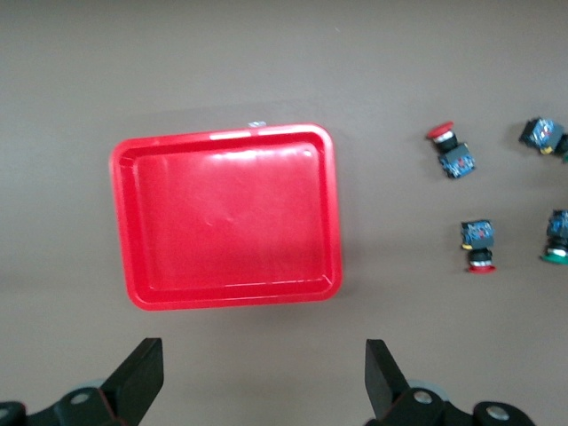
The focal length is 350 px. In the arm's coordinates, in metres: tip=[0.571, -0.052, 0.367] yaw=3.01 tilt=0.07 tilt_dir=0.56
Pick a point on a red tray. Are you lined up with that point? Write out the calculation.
Red tray: pixel (227, 215)
Going straight down, the gripper lands at: (293, 225)
Gap right in the image ≈ -0.101 m
Gap up in the image ≈ 0.017 m
Image right, in the arm's axes = (cos(yaw), sin(yaw)) = (cos(3.01), sin(3.01)) = (-0.991, 0.131)
Image up, in the arm's axes = (-sin(yaw), cos(yaw)) = (-0.131, -0.991)
Move = gap right · image right + gap up · image up = -0.101 · (-0.991, 0.131) + 0.017 · (-0.131, -0.991) = (0.098, -0.030) m
New position = tip + move = (0.571, -0.052) + (0.098, -0.030) = (0.669, -0.082) m
Length of the move = √(0.098² + (-0.030)²) = 0.102 m
Lined up (within 0.02 m)? 0.102 ≥ 0.02, so no
